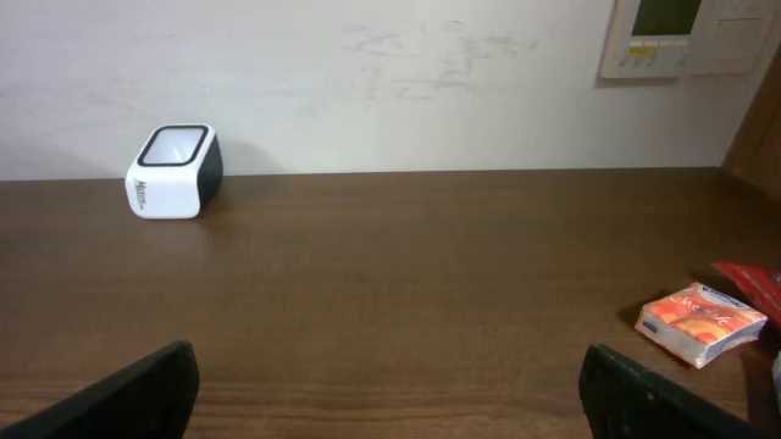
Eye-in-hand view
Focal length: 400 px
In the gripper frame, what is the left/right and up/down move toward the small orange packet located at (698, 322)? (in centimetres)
24.1 centimetres right, 12.9 centimetres down
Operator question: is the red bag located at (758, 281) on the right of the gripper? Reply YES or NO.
YES
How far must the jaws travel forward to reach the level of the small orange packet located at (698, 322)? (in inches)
~6.8 inches
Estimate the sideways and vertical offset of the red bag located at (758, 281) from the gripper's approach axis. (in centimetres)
32.1 centimetres right, 12.0 centimetres down
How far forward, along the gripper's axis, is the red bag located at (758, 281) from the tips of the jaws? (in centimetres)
~21.8 centimetres
